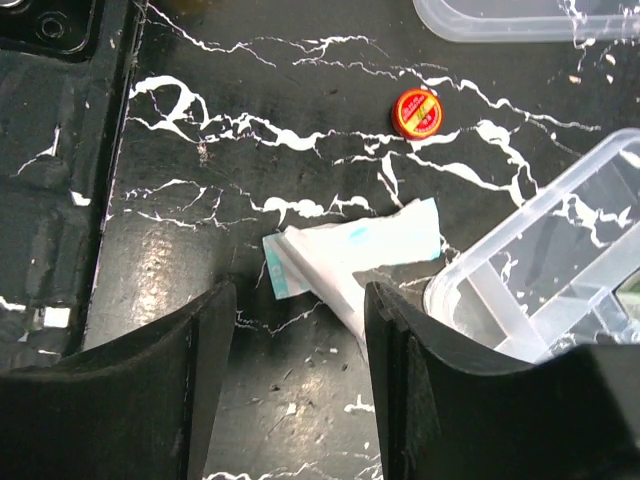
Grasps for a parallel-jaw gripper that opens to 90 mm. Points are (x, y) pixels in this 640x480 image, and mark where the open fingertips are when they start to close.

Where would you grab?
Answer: [[468, 338], [476, 218]]

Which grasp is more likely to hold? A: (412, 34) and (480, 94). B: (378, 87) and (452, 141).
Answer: B

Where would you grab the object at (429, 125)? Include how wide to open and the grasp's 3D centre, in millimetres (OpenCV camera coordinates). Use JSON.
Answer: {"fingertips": [[384, 79], [443, 152]], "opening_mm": 48, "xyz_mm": [48, -66, 202]}

